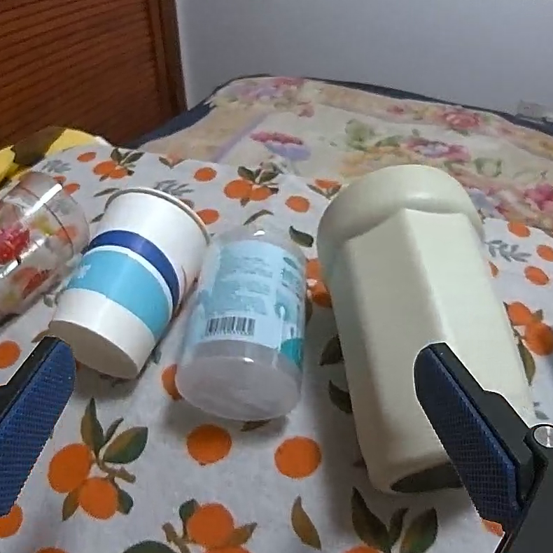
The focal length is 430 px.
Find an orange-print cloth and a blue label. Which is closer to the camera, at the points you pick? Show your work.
Orange-print cloth: at (164, 532), depth ≈ 14.4 cm
Blue label: at (110, 273), depth ≈ 19.7 cm
Comparison: 14.4 < 19.7
Closer: orange-print cloth
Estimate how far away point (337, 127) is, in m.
1.07
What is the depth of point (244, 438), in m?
0.18
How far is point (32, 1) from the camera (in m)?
0.74
